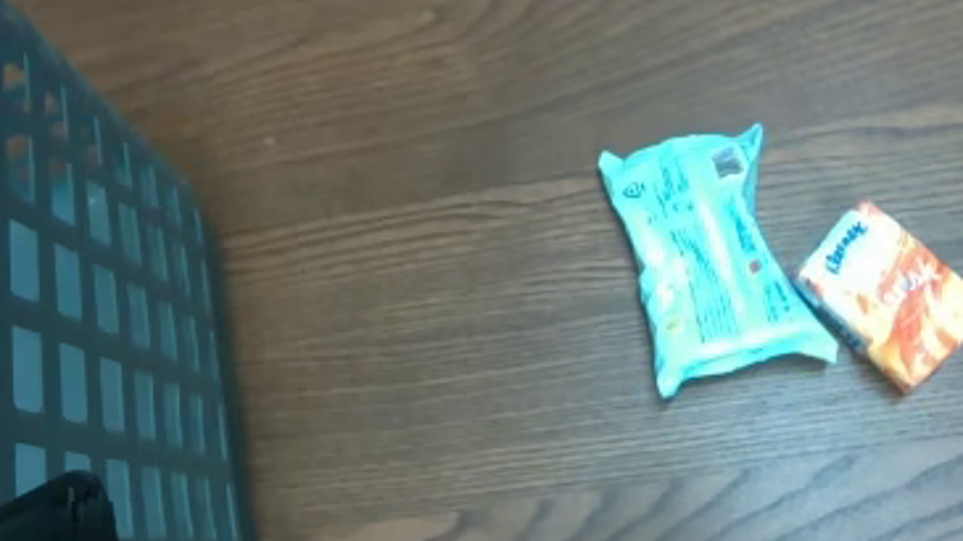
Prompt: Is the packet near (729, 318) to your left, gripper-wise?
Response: No

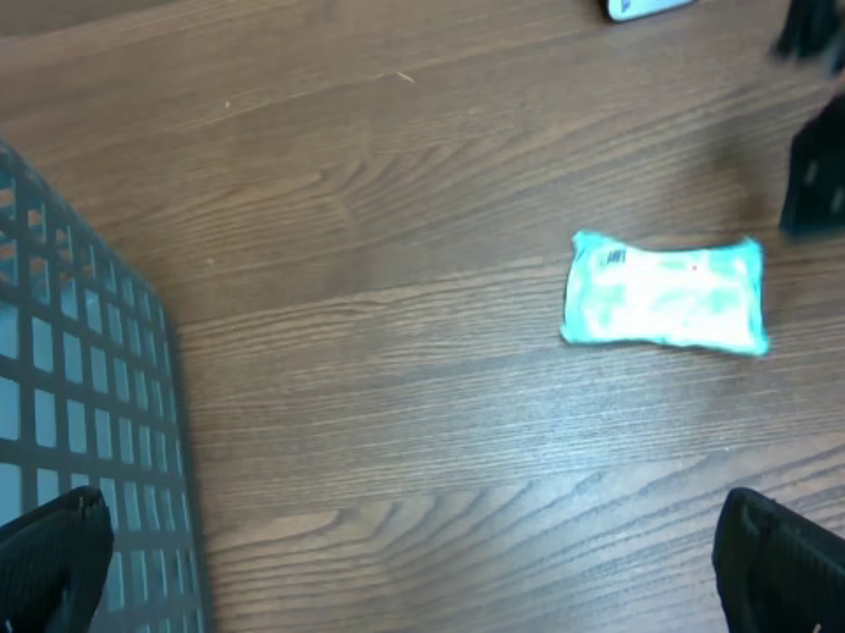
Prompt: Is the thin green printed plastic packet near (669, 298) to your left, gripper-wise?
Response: No

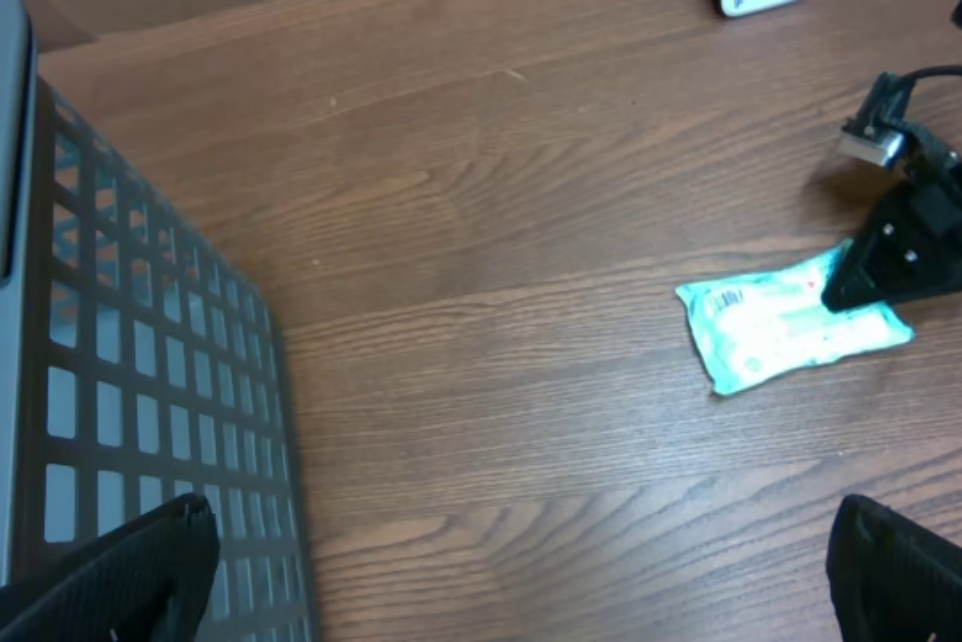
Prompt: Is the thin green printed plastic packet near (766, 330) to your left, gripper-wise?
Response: No

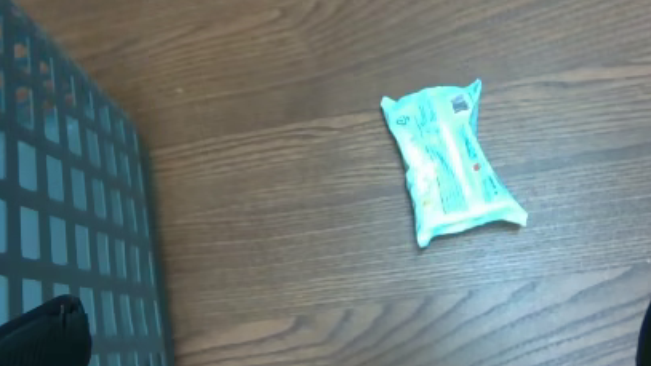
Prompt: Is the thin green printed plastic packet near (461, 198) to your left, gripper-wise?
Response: No

